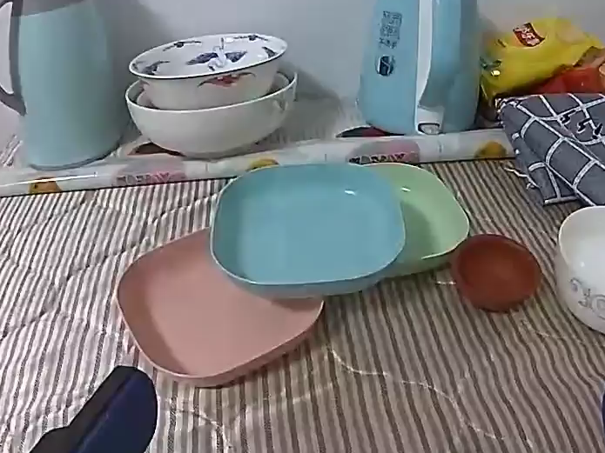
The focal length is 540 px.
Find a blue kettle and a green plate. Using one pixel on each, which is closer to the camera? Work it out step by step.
Blue kettle: pixel (421, 60), depth ≈ 55.4 cm
Green plate: pixel (435, 221), depth ≈ 49.0 cm
Compare the depths: 49.0 < 55.4
Closer: green plate
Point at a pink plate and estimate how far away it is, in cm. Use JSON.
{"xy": [204, 330], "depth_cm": 37.5}
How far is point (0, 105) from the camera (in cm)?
59.9
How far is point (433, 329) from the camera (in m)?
0.396
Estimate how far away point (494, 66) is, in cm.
65.3
